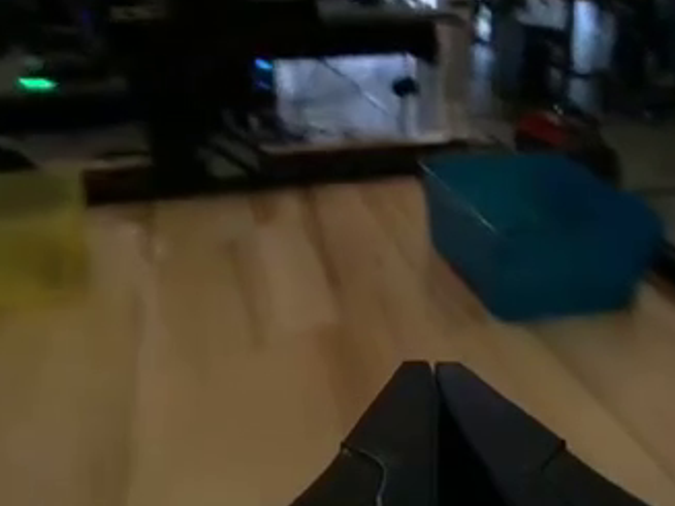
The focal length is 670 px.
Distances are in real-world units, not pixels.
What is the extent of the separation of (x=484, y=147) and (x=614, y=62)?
4.542 meters

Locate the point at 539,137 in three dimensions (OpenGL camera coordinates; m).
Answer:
(0.905, 0.514, -2.967)

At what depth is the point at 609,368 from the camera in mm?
390

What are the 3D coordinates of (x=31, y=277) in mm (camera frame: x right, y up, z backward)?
(-231, -19, -514)

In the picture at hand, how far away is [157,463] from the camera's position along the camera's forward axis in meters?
0.332

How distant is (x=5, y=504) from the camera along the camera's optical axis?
0.310 m

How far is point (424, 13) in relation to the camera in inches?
41.62

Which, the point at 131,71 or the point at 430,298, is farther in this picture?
the point at 131,71

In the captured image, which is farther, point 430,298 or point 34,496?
point 430,298

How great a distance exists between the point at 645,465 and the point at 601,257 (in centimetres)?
15.8

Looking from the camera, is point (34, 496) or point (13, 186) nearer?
point (34, 496)

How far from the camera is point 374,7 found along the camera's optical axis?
3.614 feet

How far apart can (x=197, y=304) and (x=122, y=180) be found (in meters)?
0.279

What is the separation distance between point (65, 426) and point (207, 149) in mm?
432

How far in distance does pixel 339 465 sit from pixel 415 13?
107.0 cm

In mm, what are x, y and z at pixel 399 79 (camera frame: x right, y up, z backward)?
(127, 350, -1363)

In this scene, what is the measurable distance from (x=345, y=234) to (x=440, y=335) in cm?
19.7

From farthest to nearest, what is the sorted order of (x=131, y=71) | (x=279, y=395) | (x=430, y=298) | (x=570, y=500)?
(x=131, y=71) > (x=430, y=298) > (x=279, y=395) > (x=570, y=500)

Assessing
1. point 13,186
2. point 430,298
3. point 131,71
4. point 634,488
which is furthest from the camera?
point 131,71

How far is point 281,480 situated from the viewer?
1.038ft

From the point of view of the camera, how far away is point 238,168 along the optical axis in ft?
2.397

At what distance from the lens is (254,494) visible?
1.012ft

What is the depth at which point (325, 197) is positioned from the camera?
704mm
